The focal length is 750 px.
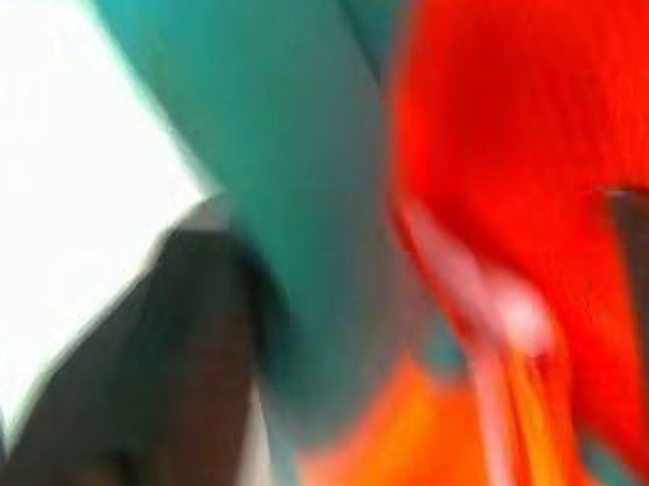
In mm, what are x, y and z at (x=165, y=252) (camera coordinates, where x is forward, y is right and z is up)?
(78, -16, -1)

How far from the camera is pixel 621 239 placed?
92 millimetres

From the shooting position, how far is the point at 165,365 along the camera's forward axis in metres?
0.070

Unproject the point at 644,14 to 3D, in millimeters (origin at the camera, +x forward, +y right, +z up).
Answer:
(95, 43, 31)

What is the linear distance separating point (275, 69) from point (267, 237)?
0.70 inches

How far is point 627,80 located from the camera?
9.9cm

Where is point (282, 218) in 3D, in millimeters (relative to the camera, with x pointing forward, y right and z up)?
(77, -4, 3)

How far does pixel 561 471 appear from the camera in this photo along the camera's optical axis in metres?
0.109

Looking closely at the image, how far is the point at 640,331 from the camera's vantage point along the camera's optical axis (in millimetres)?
89

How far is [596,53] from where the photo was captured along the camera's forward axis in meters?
0.102

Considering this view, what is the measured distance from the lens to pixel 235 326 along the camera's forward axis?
0.256 feet

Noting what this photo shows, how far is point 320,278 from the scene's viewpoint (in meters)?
0.084

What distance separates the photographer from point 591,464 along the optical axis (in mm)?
106
